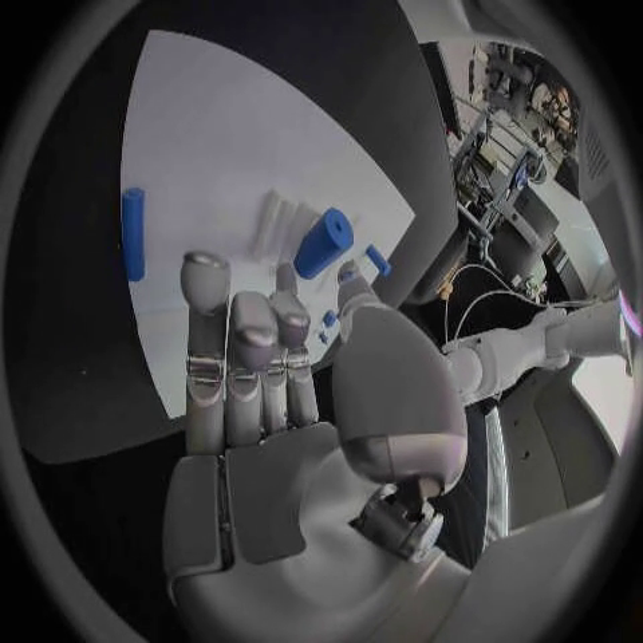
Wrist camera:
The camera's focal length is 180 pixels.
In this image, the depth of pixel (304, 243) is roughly sixteen centimetres.
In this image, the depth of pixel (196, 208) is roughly ten centimetres.
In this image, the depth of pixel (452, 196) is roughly thirty-three centimetres.
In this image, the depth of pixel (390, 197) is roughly twenty-one centimetres.
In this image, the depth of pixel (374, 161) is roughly sixteen centimetres.
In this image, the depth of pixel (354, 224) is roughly twenty-one centimetres.
